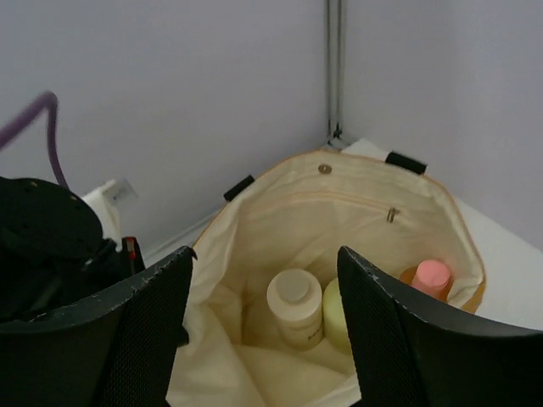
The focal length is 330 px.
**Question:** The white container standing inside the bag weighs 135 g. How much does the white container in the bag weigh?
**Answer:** The white container weighs 135 g.

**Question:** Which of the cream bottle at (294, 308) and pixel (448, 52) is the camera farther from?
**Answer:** Pixel (448, 52).

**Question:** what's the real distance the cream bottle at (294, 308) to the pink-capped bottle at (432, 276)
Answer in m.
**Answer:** About 0.16 m.

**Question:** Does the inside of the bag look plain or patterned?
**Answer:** The inside of the bag looks plain, in a cream or beige colour.

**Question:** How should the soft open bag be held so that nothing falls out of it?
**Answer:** Upright, with the opening facing up

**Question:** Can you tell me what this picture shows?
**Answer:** Two dark gripper fingers reach toward an open cream-coloured bag holding a few bottle-like items, on a white surface in a dim corner.

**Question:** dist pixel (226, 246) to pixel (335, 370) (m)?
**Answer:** About 0.25 m.

